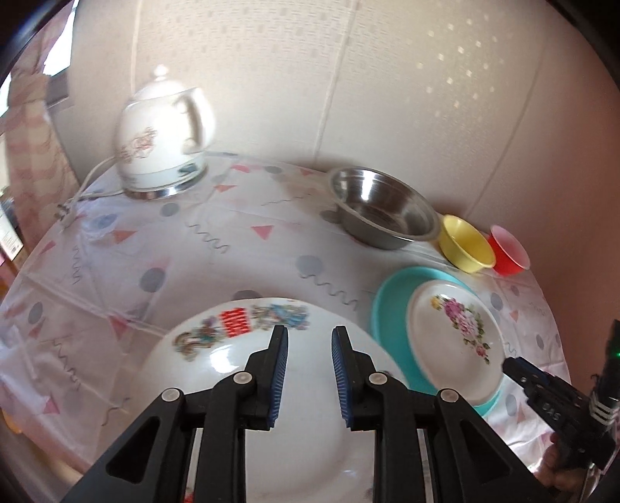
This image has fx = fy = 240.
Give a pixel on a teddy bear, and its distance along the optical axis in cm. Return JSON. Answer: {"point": null, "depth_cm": null}
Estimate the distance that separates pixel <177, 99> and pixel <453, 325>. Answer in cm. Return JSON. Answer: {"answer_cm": 45.2}
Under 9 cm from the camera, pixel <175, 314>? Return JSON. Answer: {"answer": false}
